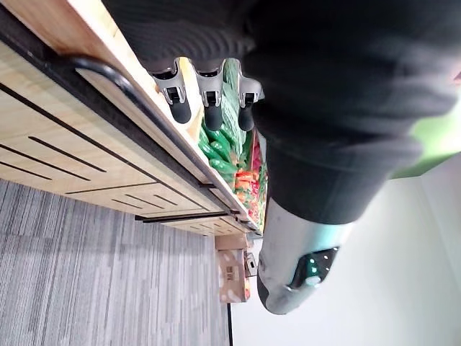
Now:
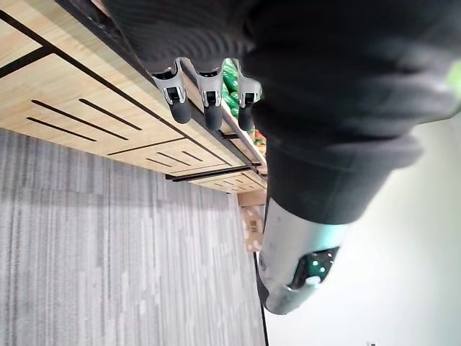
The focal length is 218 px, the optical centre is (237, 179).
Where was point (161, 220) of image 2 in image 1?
[122, 268]
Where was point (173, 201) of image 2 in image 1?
[140, 245]
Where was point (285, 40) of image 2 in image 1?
on the gripper
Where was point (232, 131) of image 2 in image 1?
[209, 180]
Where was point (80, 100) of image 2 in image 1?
[30, 137]
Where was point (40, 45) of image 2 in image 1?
out of view
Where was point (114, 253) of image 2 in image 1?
[54, 312]
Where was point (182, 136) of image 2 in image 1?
[154, 181]
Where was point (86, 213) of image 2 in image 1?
[27, 262]
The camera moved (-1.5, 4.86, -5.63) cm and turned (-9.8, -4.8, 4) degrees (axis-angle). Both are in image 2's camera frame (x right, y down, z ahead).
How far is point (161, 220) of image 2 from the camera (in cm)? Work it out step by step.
In image 1: (122, 268)
Lens distortion: small
Without the rotation = (122, 268) rotated by (9.8, 4.8, -4) degrees = (154, 231)
Shift in y = 231 − 220 = 11 px
Pixels from centre = 231 − 179 = 52 px
Depth = (focal length × move down − pixels from centre × move ahead) ÷ shift = (218 × 4.86 − 52 × (-5.63)) ÷ 11 = (1059.48 − (-292.76)) ÷ 11 = 1352.24 ÷ 11 = 122.9 cm
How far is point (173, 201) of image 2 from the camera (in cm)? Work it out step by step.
In image 1: (140, 245)
Lens distortion: small
Without the rotation = (140, 245) rotated by (9.8, 4.8, -4) degrees = (167, 210)
Shift in y = 210 − 201 = 9 px, too small to triangulate
Estimated depth ≈ 137.9 cm
